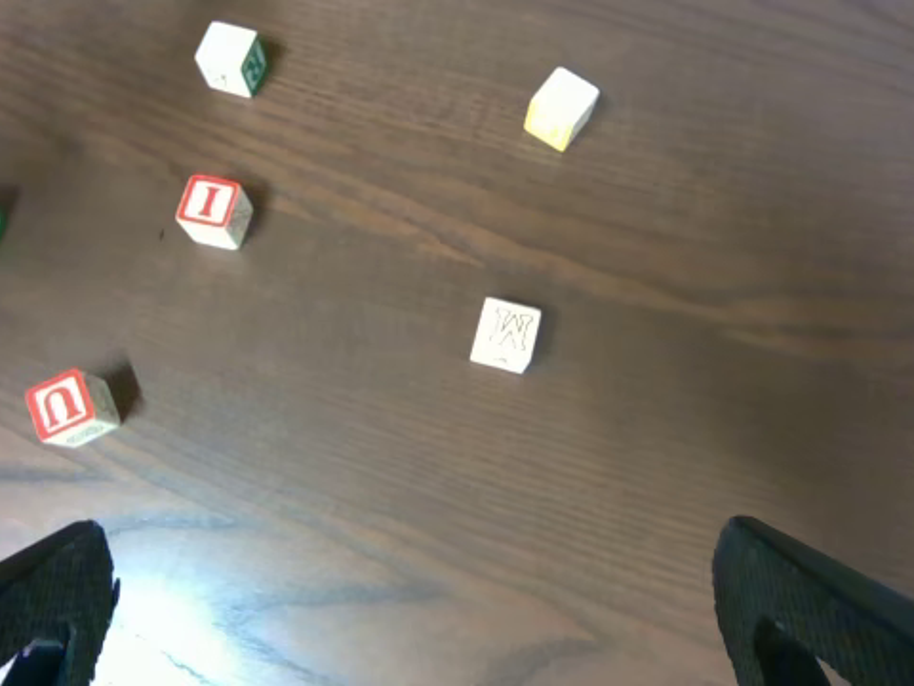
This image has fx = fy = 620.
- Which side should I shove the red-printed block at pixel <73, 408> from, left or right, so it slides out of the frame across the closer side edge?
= right
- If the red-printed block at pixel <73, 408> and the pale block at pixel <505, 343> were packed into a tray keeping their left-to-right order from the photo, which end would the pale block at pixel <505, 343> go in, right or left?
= right
